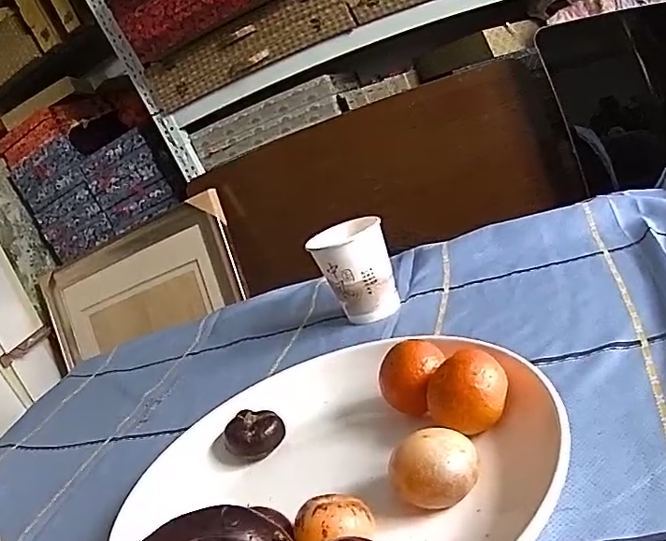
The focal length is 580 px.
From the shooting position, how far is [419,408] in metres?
0.339

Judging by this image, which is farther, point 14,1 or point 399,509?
point 14,1

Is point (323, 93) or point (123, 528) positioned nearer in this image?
point (123, 528)

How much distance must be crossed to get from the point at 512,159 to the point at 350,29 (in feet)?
1.492

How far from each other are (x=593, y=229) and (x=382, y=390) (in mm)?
314

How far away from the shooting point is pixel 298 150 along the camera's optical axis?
1.388 m

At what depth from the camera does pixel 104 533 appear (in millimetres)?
356

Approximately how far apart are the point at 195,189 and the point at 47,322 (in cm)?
67.5

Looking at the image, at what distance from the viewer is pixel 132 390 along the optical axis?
61.5cm

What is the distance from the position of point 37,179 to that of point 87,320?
503 mm

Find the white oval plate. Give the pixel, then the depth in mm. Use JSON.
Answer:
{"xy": [533, 517], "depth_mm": 201}

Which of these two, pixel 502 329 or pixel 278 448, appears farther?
pixel 502 329

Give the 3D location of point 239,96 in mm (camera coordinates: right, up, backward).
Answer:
(-210, 439, -1382)

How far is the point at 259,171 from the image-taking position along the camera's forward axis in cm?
142.6

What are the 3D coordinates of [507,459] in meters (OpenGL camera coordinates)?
(0.093, -0.091, -0.277)

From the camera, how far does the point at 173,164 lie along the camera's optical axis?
5.078 feet

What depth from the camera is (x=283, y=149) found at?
139.6 cm

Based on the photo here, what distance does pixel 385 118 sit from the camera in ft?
4.291
